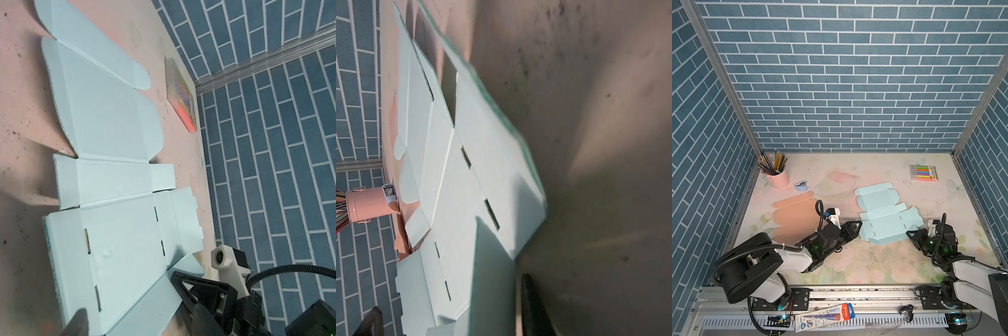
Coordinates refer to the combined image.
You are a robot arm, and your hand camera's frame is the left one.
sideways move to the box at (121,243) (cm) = left by 1.5
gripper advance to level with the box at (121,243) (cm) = 12.4
